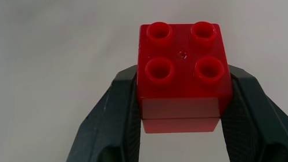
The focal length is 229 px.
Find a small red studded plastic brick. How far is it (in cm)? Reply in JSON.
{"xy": [182, 79], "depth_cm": 7.5}
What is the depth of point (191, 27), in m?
0.084
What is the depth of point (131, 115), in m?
0.064
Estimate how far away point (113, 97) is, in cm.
6.8
